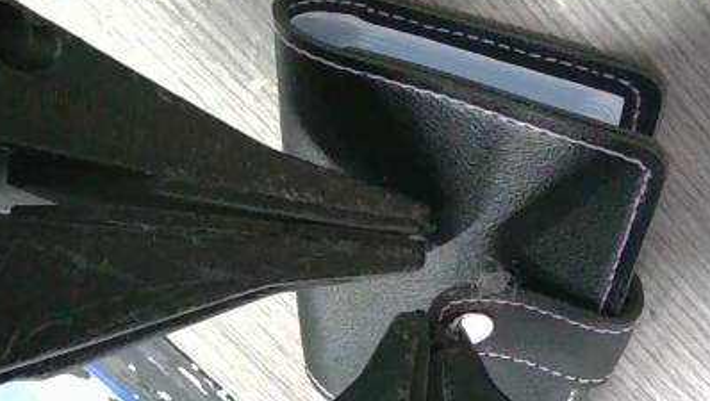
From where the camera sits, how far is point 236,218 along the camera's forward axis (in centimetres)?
11.5

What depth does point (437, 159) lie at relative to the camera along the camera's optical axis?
137 millimetres

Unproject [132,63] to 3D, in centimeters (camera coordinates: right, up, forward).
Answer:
(-5.4, 3.4, 20.0)

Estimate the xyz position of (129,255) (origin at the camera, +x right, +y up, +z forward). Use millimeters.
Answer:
(-28, -7, 100)

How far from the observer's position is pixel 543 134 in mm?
124

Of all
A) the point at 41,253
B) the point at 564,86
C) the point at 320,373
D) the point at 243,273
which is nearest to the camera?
the point at 41,253

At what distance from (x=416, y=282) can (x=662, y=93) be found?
6.1 cm

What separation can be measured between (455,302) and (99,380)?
0.23 metres

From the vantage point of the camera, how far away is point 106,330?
0.10m

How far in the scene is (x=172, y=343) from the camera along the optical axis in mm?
282

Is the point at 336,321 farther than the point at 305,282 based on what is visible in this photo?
Yes

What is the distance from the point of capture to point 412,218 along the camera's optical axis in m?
0.14

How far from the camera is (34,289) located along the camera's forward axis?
90 millimetres

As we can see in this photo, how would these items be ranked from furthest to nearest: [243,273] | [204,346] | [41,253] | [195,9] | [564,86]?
1. [204,346]
2. [195,9]
3. [564,86]
4. [243,273]
5. [41,253]

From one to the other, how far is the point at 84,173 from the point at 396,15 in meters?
0.07

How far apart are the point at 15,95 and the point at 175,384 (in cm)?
22.7

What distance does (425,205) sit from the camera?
142 mm

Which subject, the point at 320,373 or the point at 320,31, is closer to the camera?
the point at 320,31

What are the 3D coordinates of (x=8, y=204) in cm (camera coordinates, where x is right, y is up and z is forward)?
(-4.3, -0.1, 10.1)

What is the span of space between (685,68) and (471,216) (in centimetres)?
4.5

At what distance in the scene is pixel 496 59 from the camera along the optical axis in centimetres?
13.7

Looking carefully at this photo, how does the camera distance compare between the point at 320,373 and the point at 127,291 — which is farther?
the point at 320,373

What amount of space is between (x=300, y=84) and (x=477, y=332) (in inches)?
2.24
